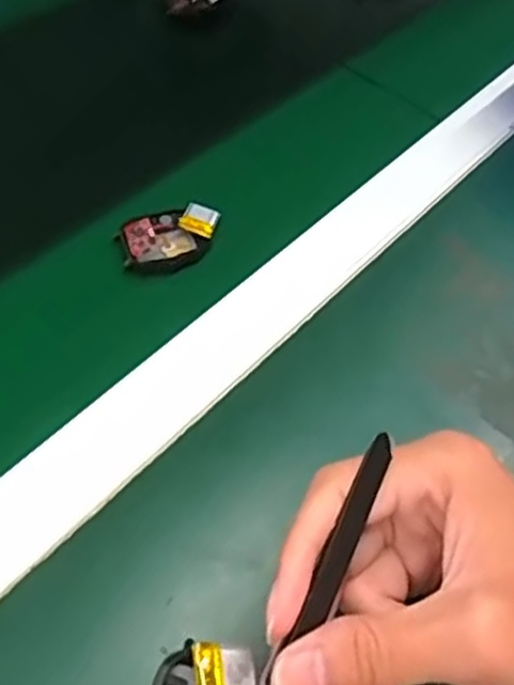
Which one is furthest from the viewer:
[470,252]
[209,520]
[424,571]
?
[470,252]

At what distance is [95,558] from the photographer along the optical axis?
338 millimetres

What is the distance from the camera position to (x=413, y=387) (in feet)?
1.261

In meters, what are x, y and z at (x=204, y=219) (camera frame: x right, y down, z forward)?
(-0.030, -0.071, 0.427)

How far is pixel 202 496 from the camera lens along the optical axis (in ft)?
1.158

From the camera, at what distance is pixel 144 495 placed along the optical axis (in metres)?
0.349

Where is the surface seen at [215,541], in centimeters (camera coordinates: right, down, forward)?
(-1.8, 8.4, 34.9)

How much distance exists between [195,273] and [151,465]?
12.1cm

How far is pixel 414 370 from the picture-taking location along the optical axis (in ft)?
1.280

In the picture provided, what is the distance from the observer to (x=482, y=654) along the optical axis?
0.238 m

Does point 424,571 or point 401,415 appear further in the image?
point 401,415

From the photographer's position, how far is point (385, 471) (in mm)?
272

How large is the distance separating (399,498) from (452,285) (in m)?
0.185

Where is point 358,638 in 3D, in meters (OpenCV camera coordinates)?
(0.032, 0.088, 0.250)

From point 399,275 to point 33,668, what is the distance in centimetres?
25.1

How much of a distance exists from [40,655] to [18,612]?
1.8cm

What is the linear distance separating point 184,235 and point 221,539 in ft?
0.549

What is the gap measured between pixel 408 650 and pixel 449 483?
5.3 centimetres

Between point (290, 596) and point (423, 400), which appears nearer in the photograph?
point (290, 596)

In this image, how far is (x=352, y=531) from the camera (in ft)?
0.882

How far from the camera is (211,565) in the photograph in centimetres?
34.5

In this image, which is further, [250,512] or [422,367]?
[422,367]

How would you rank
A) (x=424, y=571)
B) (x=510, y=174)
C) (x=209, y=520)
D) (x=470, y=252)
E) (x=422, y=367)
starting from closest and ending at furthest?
1. (x=424, y=571)
2. (x=209, y=520)
3. (x=422, y=367)
4. (x=470, y=252)
5. (x=510, y=174)
